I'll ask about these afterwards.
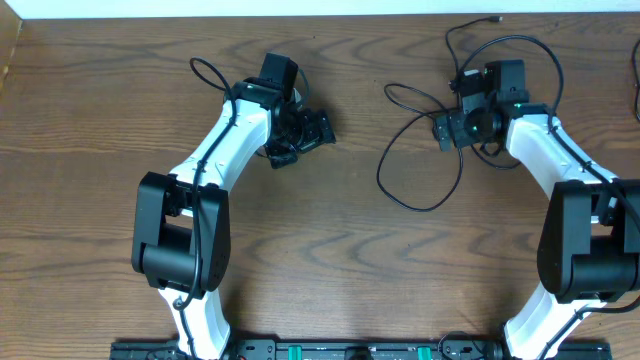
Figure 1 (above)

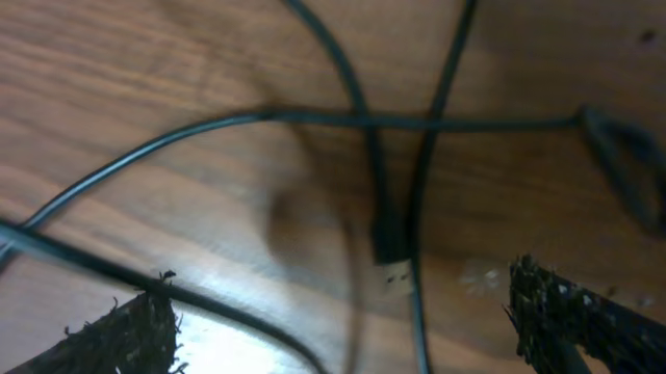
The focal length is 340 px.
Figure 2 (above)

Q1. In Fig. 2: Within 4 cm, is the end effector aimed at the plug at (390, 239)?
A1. yes

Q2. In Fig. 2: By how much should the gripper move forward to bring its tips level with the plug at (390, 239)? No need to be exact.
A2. 5 cm more.

